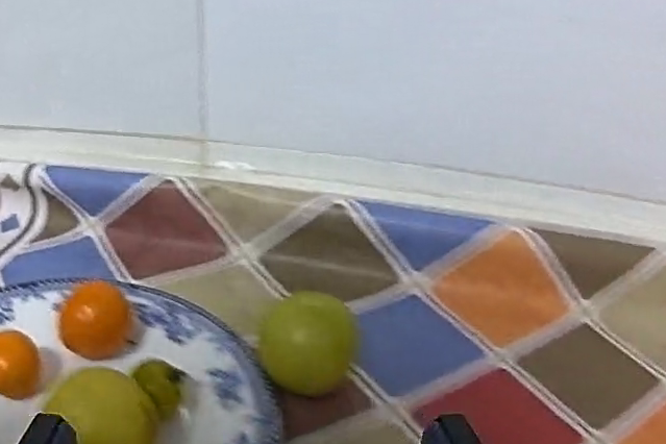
If someone looks at this photo as it is, which side, left or right, should they search for the orange at 97,320? Format: JSON
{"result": "left"}
Setting something down next to the orange at 97,320 but not between the large green fruit at 305,339 and the orange at 97,320, which side of the orange at 97,320 should it go, right or left? Format: JSON
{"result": "left"}
